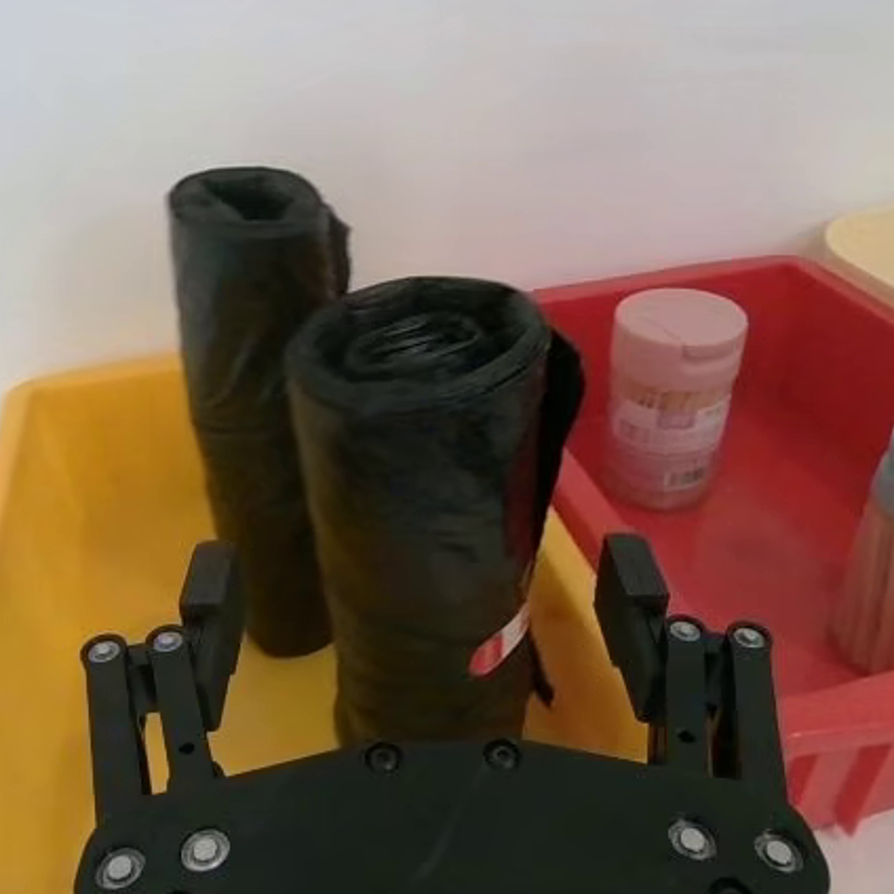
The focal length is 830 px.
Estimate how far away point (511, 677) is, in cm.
19.6
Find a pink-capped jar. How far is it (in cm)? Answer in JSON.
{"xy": [677, 348], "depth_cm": 32.3}
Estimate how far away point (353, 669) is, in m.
0.196
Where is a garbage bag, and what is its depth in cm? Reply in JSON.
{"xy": [260, 243], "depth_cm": 21.4}
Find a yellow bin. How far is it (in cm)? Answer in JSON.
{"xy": [91, 517], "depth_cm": 37.2}
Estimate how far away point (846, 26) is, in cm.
38.2
